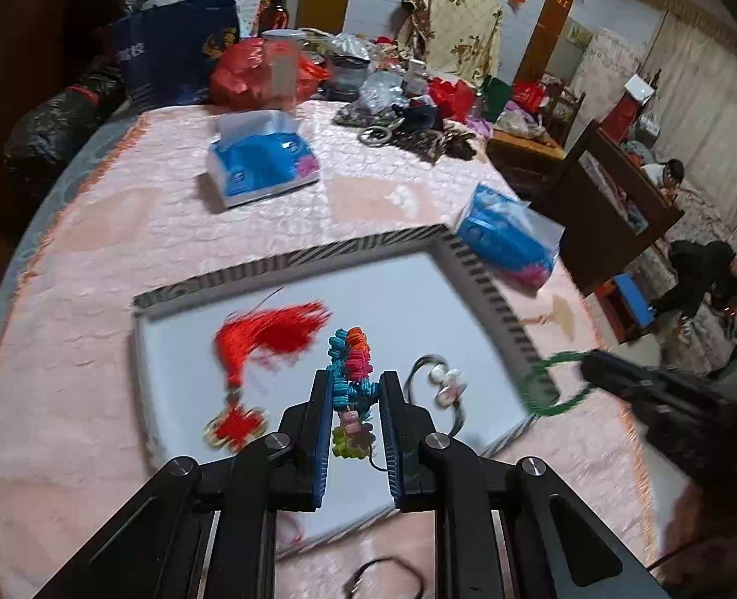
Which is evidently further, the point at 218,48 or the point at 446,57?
the point at 446,57

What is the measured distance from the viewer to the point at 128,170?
360mm

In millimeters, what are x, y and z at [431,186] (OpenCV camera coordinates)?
(98, -173, 460)

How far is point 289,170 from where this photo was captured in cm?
36.7

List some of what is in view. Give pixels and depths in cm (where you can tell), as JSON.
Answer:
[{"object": "black hair tie", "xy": [383, 593]}, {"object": "green bead bracelet", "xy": [554, 382]}, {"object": "red tassel knot charm", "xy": [255, 346], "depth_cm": 25.6}, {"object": "multicolour knotted string", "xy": [350, 363]}]

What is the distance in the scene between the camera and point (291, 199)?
377mm

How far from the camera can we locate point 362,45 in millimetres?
629

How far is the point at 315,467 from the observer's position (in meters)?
0.069

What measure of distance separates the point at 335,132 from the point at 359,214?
9.11 inches

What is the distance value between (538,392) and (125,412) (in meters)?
0.377

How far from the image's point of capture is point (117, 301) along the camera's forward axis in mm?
248

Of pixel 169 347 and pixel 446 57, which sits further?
pixel 446 57

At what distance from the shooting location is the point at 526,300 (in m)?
0.363

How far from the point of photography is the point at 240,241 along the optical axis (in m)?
0.324

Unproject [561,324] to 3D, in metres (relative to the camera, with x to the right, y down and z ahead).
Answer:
(0.248, 0.030, 0.354)

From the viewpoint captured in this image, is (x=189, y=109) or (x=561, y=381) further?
(x=189, y=109)

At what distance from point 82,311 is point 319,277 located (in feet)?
0.859

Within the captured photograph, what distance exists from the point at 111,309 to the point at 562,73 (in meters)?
3.955
